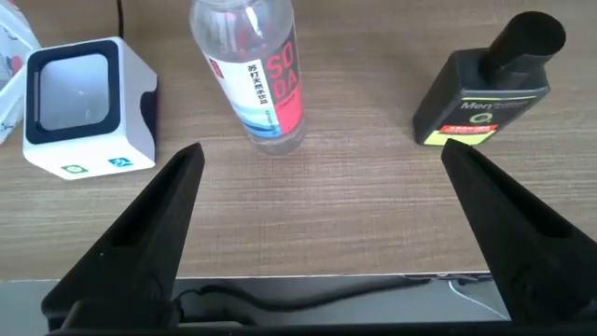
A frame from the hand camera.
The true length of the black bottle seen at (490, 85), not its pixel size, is 13.6 cm.
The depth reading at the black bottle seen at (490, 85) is 18.9 cm.
